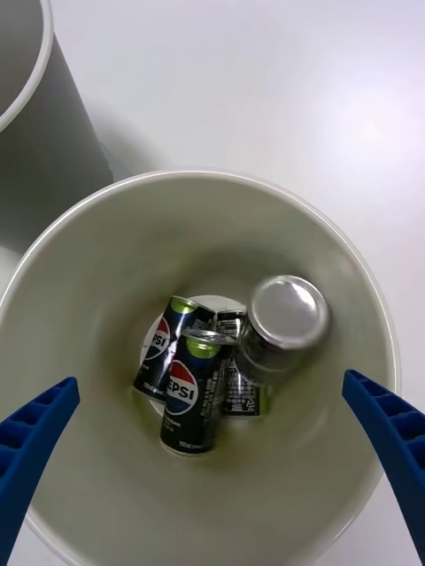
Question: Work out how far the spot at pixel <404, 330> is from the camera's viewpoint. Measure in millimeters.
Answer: 388 millimeters

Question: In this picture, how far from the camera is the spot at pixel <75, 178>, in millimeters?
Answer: 319 millimeters

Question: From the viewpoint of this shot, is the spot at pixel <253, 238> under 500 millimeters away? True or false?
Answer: True

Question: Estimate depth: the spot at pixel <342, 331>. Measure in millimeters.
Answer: 219 millimeters

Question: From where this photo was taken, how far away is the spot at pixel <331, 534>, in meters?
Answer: 0.151 meters

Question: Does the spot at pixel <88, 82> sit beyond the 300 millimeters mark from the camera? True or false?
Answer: True

